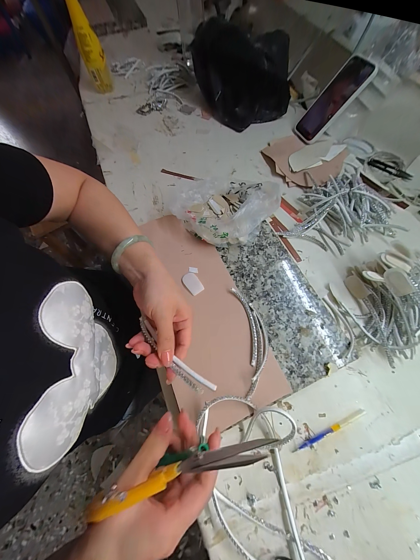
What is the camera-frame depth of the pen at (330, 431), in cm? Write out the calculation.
Opposite edges: (296, 450), (364, 411)
Actual size across the line of sight ~ 11.3 cm
Size in pixels = sqrt((364 - 296)**2 + (450 - 411)**2) = 78 px
Focal length ~ 190 px
Depth = focal length * actual size / size in pixels = 190 * 11.3 / 78 = 27.5 cm
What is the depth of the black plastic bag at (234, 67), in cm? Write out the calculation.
Opposite edges: (237, 25), (237, 132)
Actual size across the line of sight ~ 29.1 cm
Size in pixels = 132 - 25 = 107 px
Depth = focal length * actual size / size in pixels = 190 * 29.1 / 107 = 51.7 cm
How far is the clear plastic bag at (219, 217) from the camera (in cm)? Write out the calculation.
Opposite edges: (172, 205), (279, 207)
Actual size across the line of sight ~ 20.6 cm
Size in pixels = sqrt((279 - 172)**2 + (207 - 205)**2) = 107 px
Depth = focal length * actual size / size in pixels = 190 * 20.6 / 107 = 36.6 cm
